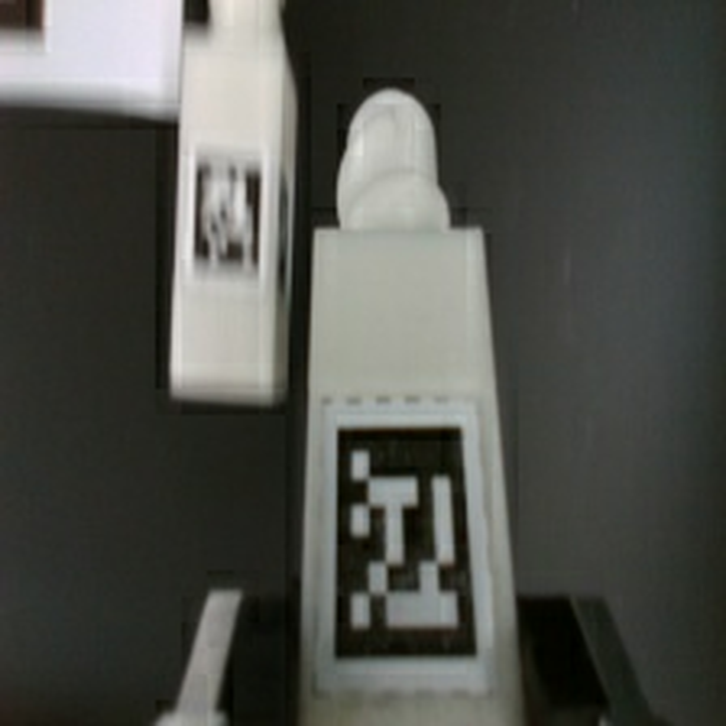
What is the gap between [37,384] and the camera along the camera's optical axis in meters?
0.179

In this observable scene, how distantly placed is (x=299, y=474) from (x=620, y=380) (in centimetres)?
11.5

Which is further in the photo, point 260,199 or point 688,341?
point 688,341

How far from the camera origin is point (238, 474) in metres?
0.181

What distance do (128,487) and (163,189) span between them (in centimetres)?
6.0

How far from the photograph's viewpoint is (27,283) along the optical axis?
0.179 metres

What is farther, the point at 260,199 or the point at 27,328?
the point at 27,328

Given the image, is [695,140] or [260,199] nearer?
[260,199]

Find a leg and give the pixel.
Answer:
(403, 390)

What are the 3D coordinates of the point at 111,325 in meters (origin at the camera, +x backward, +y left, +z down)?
(-0.180, 0.090, -0.006)

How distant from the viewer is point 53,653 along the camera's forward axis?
0.180 meters

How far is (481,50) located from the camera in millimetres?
181

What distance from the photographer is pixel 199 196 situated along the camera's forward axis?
15.1 centimetres

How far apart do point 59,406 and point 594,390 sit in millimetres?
188

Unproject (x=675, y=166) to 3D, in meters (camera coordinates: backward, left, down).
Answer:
(-0.182, -0.109, -0.038)

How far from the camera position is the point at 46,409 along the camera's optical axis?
179 millimetres

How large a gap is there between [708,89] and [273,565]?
7.14 inches

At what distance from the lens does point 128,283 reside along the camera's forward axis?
18.0 centimetres
